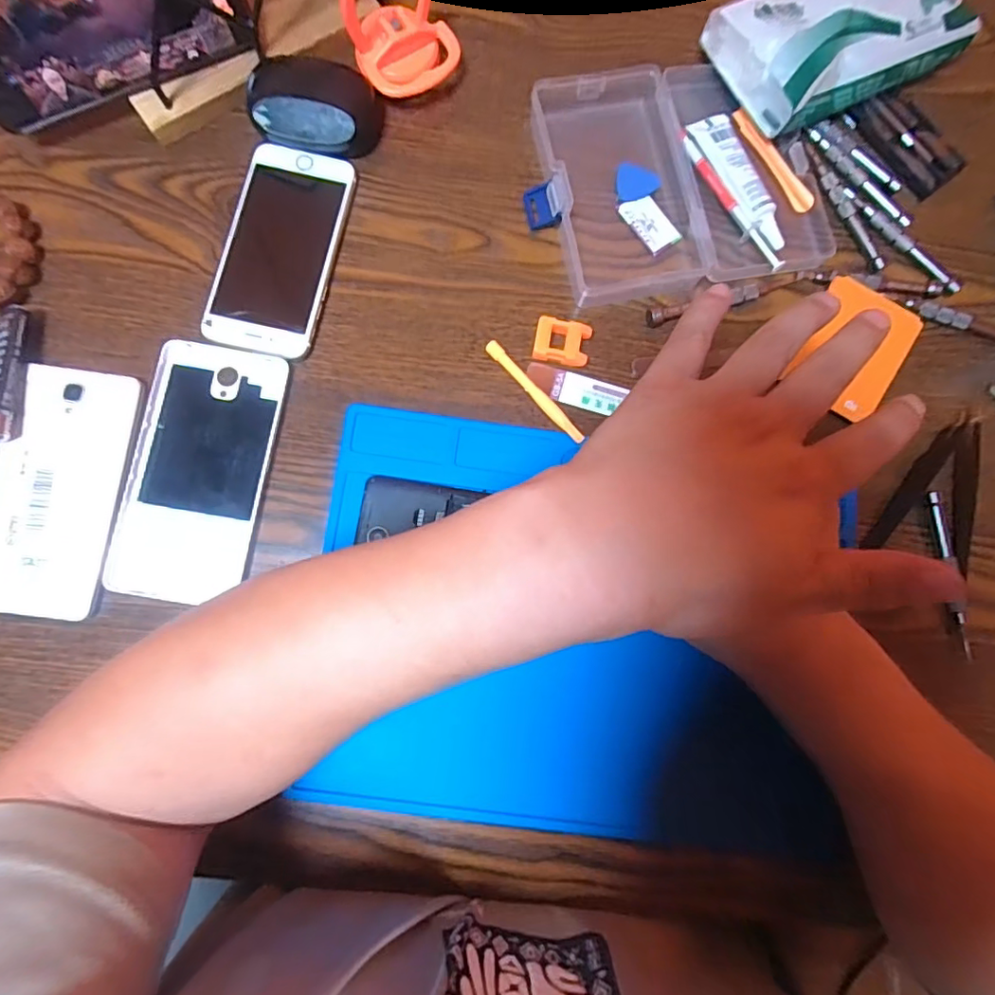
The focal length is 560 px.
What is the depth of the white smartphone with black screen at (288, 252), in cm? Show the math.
Edges: (308, 153), (250, 351)
True span across the line of sight: about 13.0 cm
Span in the image = sqrt((308 - 250)^2 + (351 - 153)^2) = 206 px
Distance = focal length * true span / span in the image = 560 * 13.0 / 206 = 35.3 cm
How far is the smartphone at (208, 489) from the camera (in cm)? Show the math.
Edges: (222, 346), (164, 602)
True span across the line of sight: about 15.6 cm
Span in the image = sqrt((222 - 164)^2 + (602 - 346)^2) = 262 px
Distance = focal length * true span / span in the image = 560 * 15.6 / 262 = 33.3 cm
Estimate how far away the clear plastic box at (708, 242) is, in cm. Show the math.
Edges: (564, 262), (826, 213)
True span across the line of sight: about 17.5 cm
Span in the image = sqrt((826 - 564)^2 + (262 - 213)^2) = 267 px
Distance = focal length * true span / span in the image = 560 * 17.5 / 267 = 36.7 cm
